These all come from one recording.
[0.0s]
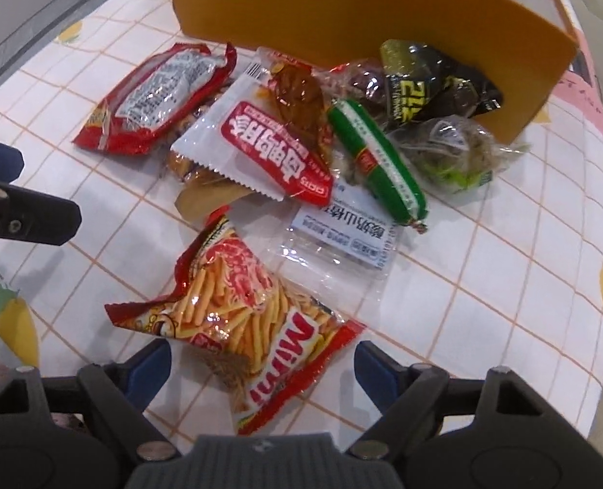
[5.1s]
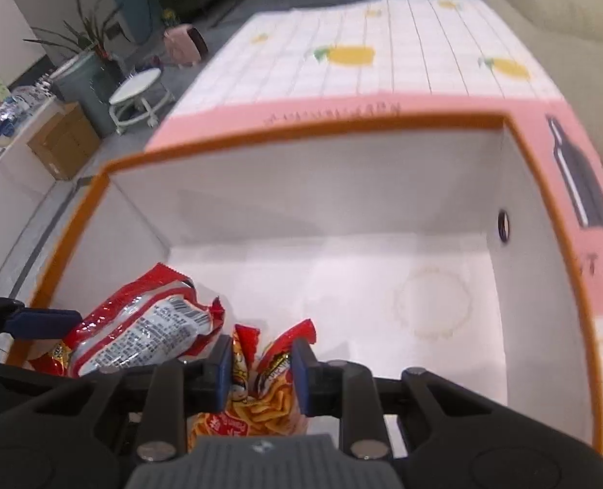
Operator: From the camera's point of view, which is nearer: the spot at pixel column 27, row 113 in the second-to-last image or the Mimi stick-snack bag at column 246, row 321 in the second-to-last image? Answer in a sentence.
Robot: The Mimi stick-snack bag at column 246, row 321 in the second-to-last image is nearer.
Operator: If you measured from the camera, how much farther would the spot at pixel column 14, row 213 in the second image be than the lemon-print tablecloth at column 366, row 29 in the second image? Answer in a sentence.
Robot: Depth difference is 62.0 centimeters.
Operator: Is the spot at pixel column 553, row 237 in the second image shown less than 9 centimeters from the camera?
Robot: no
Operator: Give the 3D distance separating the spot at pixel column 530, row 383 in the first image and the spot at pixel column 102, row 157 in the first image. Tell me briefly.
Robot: Somewhere around 32.0 centimeters.
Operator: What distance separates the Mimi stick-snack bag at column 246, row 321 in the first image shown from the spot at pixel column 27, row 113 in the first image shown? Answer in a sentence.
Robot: That's roughly 27.3 centimeters.
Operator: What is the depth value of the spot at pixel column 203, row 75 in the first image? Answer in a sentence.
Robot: I'd say 21.4 centimeters.
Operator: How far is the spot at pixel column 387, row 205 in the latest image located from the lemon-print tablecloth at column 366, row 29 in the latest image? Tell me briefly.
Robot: Straight line: 48.2 centimeters.
